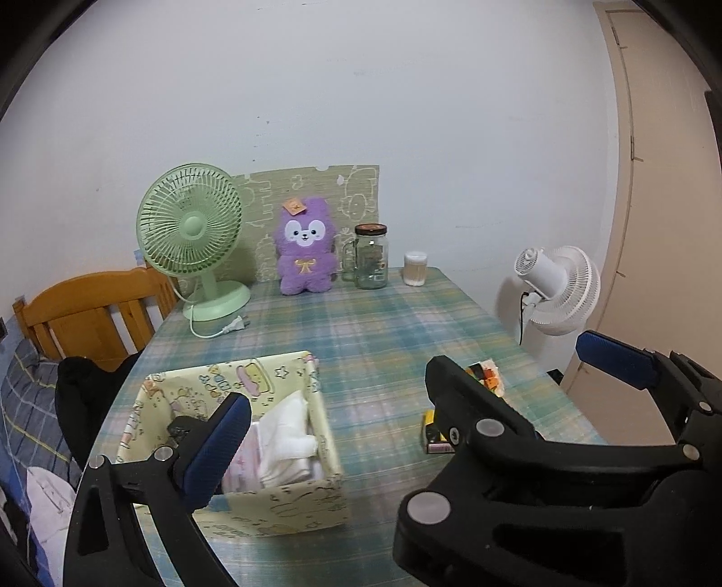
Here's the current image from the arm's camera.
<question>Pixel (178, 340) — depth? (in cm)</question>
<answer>around 46 cm</answer>
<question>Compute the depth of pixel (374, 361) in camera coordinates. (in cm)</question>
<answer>around 42 cm</answer>
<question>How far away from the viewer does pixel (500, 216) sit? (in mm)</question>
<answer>around 739 mm</answer>
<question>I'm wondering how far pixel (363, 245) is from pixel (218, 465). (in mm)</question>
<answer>around 560 mm</answer>
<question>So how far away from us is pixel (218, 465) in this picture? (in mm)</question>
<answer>around 78 mm</answer>
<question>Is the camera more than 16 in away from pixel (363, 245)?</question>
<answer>yep</answer>
